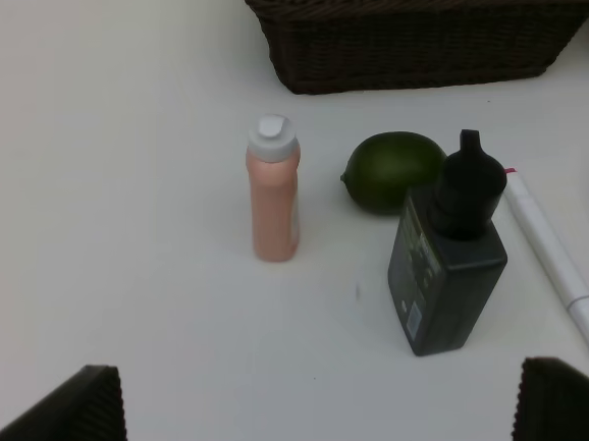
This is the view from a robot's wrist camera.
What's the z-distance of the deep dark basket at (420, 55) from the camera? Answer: 51.0 centimetres
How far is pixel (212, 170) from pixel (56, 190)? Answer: 11.8 centimetres
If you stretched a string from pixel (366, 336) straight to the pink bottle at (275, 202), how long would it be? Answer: 10.7 centimetres
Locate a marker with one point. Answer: (558, 259)
